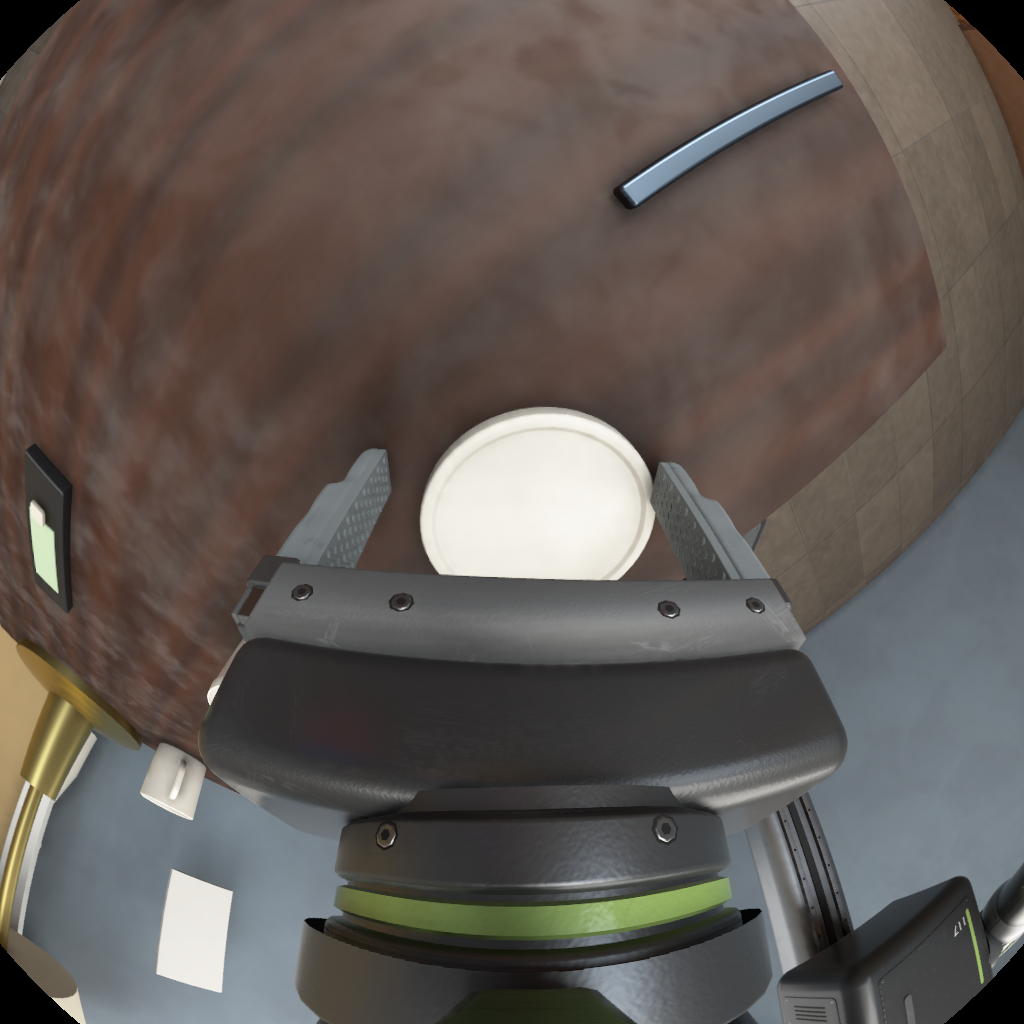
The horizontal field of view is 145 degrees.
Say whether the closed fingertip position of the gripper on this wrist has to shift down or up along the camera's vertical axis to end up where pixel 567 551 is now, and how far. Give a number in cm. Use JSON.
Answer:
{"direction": "down", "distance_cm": 3.3}

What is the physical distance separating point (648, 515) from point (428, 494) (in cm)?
9.6

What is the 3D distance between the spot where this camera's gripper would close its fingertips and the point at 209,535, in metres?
0.17

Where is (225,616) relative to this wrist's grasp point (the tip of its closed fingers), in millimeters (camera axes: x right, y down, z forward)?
(-192, 83, 48)

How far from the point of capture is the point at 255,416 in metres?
0.14

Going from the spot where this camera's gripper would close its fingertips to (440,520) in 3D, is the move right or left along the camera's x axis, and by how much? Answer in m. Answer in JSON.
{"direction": "left", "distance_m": 0.035}

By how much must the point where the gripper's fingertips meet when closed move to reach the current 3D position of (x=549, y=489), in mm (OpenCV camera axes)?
(11, 6, 1)

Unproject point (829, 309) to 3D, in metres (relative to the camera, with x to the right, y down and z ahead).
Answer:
(0.145, -0.092, 0.127)

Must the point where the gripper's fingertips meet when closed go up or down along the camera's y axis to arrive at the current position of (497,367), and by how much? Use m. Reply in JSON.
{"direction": "up", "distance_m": 0.038}

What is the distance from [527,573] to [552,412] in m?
0.08

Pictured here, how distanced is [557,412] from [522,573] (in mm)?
79

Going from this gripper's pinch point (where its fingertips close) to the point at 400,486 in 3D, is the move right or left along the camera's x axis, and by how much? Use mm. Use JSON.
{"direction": "left", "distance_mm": 52}

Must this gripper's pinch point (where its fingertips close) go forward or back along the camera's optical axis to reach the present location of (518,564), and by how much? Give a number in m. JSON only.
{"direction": "forward", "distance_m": 0.022}

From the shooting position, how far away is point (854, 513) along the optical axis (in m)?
1.31

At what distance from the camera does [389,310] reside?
128 millimetres

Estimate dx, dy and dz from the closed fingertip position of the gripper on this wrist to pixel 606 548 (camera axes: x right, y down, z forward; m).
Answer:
(0.039, 0.032, 0.021)

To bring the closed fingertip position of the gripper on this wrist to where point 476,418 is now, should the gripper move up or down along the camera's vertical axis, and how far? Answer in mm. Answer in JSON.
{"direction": "up", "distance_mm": 21}

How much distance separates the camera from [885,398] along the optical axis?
15.1cm

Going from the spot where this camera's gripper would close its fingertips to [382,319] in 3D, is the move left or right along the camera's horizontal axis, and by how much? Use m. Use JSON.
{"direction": "left", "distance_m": 0.051}

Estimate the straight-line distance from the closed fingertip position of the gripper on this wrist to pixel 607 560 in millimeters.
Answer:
61
